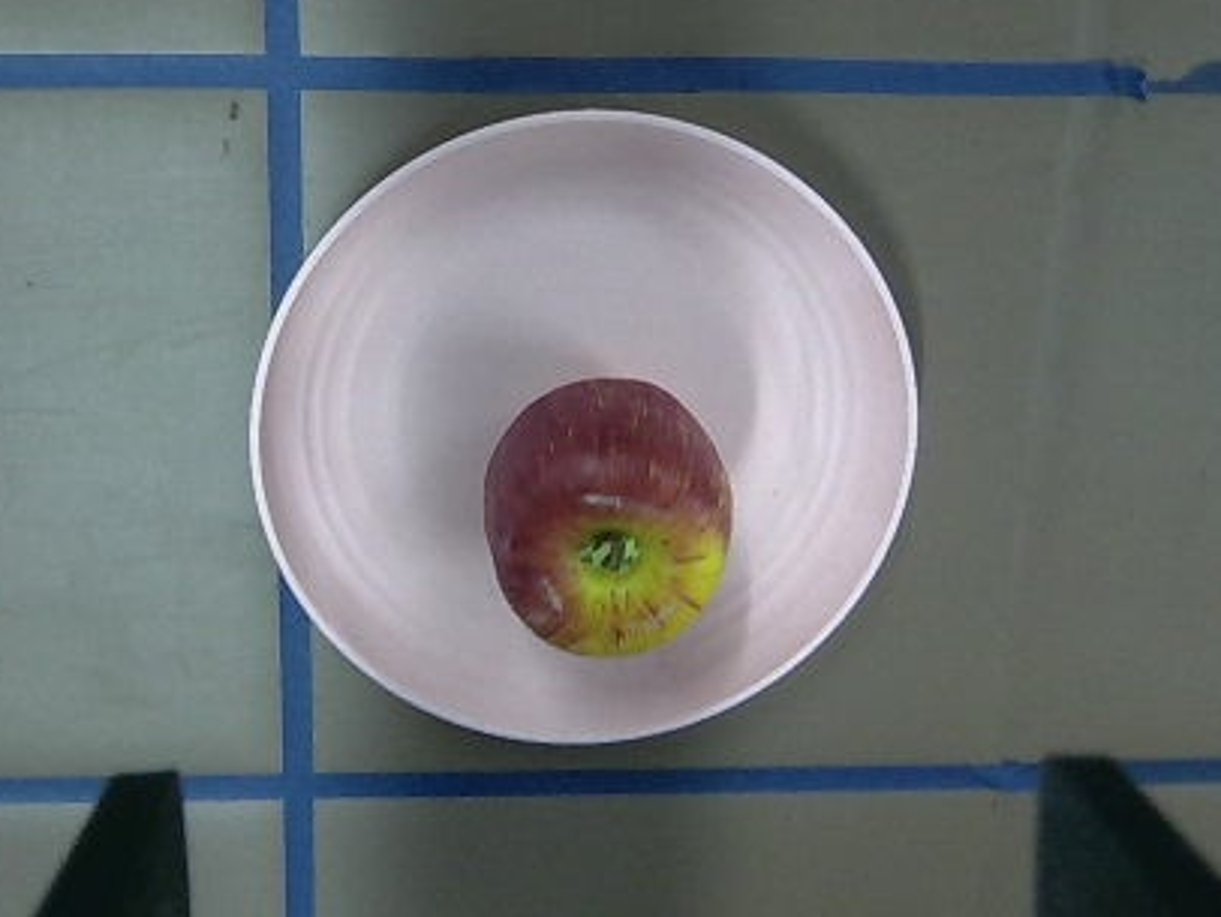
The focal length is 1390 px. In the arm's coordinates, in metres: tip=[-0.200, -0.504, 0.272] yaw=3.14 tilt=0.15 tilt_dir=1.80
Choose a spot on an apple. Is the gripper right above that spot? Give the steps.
Apple: at (608, 488)
Spot straight below the gripper: (502, 265)
Offset right in the picture ≈ 0.025 m
Offset up in the picture ≈ -0.046 m
Picture right, in the arm's axes = (cos(yaw), sin(yaw)) = (cos(3.14), sin(3.14)) = (-1.000, 0.002)
Picture up, in the arm's axes = (-sin(yaw), cos(yaw)) = (-0.002, -1.000)
Move = offset right · picture right + offset up · picture up = 0.025 · (-1.000, 0.002) + (-0.046) · (-0.002, -1.000) = (-0.025, 0.046) m
Target = tip + move = (-0.200, -0.504) + (-0.025, 0.046) = (-0.225, -0.458) m
Distance to move = √((-0.025)² + 0.046²) = 0.052 m
Lined up (within 0.02 m)? 0.052 ≥ 0.02, so no
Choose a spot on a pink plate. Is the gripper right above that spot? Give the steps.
Pink plate: at (554, 248)
Spot straight below the gripper: (502, 265)
Offset right in the picture ≈ 0.016 m
Offset up in the picture ≈ 0.005 m
Picture right, in the arm's axes = (cos(yaw), sin(yaw)) = (cos(3.14), sin(3.14)) = (-1.000, 0.002)
Picture up, in the arm's axes = (-sin(yaw), cos(yaw)) = (-0.002, -1.000)
Move = offset right · picture right + offset up · picture up = 0.016 · (-1.000, 0.002) + 0.005 · (-0.002, -1.000) = (-0.016, -0.005) m
Target = tip + move = (-0.200, -0.504) + (-0.016, -0.005) = (-0.216, -0.509) m
Distance to move = √((-0.016)² + (-0.005)²) = 0.017 m
Lined up (within 0.02 m)? 0.017 < 0.02, so yes
